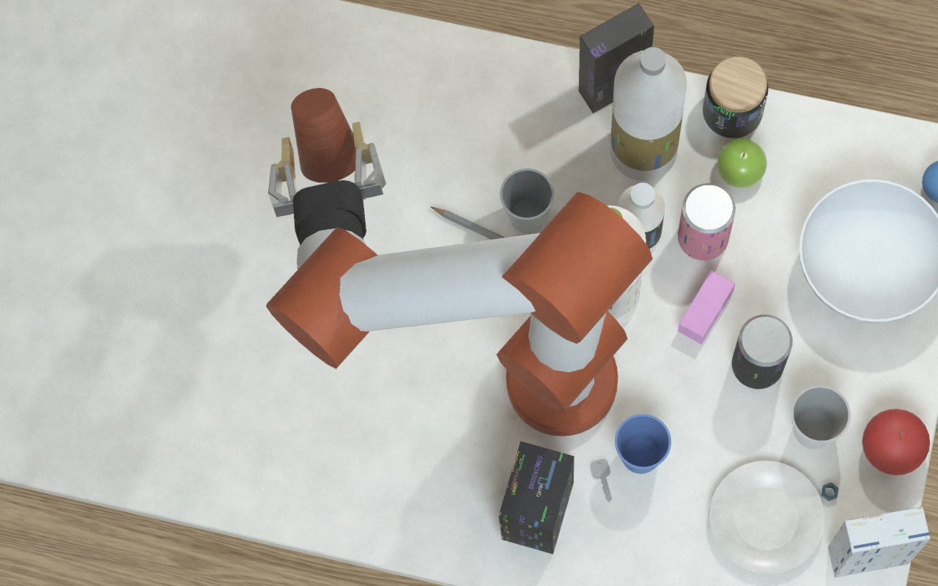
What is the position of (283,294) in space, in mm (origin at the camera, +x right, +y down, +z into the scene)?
(-203, 2, 2502)

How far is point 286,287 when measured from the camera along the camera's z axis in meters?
2.512

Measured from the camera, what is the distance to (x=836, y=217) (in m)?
2.916

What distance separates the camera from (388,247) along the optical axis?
2956 mm

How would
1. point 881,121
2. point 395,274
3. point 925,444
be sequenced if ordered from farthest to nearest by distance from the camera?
point 881,121 → point 925,444 → point 395,274

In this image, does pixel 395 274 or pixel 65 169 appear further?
pixel 65 169

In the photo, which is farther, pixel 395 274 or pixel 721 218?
pixel 721 218

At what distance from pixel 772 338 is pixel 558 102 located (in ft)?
1.500

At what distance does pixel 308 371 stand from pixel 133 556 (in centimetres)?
93.4

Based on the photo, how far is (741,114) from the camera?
2898 mm

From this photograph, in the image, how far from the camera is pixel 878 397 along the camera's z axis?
287.6 centimetres

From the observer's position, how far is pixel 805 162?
2.967 m

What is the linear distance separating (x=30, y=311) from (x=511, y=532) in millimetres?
697

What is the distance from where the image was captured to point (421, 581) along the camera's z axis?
3688 mm

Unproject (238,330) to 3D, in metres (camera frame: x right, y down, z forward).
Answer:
(-0.296, 0.049, 2.933)

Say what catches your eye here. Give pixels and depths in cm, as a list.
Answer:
- nut (833, 488): 283.9 cm
- pencil (467, 224): 295.1 cm

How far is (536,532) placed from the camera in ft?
8.921

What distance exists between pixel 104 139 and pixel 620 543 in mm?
864
